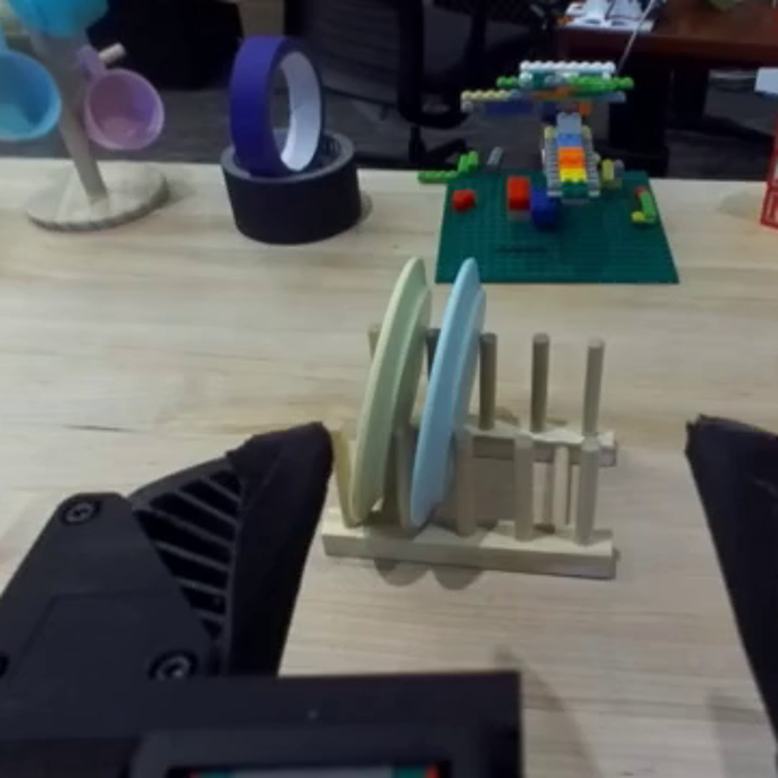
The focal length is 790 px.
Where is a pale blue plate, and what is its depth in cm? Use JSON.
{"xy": [446, 394], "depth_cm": 28.4}
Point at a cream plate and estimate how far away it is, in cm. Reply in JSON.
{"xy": [390, 390], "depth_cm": 29.1}
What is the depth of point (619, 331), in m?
0.479
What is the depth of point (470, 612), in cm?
32.9
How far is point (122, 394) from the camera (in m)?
0.434
